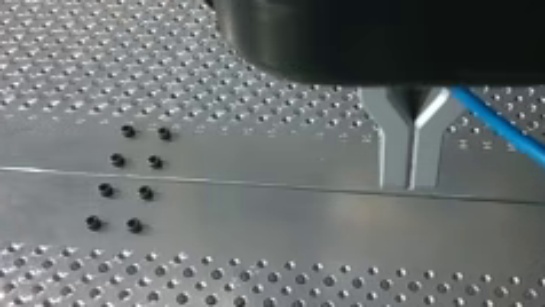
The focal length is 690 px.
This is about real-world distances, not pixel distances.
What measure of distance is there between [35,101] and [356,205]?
29.2 cm

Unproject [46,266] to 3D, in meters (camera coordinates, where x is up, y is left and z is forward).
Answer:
(-0.080, 0.159, 0.522)

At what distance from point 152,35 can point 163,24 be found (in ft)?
0.062

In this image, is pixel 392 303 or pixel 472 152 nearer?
pixel 392 303

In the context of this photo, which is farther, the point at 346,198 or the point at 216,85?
the point at 216,85

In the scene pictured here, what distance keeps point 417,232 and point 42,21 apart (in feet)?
1.361

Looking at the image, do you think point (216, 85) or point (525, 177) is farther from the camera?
point (216, 85)

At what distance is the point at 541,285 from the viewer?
47.9cm

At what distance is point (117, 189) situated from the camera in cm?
55.8

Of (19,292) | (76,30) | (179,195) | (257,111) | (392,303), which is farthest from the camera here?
(76,30)

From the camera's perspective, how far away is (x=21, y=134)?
1.975ft

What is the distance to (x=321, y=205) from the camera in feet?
1.752

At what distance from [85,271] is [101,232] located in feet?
0.107

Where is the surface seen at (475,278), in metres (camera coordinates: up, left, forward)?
(-0.089, -0.143, 0.483)

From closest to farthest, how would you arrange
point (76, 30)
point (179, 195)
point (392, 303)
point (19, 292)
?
point (392, 303) → point (19, 292) → point (179, 195) → point (76, 30)

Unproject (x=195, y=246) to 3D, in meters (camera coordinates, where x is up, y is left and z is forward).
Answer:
(-0.067, 0.055, 0.520)

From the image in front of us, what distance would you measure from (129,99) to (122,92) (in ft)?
0.037

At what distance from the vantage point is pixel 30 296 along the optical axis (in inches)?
19.89

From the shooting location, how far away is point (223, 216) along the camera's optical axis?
534 mm

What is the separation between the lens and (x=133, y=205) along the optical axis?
1.797 ft

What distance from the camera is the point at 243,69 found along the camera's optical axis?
24.95 inches

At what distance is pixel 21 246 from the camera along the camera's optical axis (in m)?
0.533

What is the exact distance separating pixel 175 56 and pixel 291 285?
0.860 ft
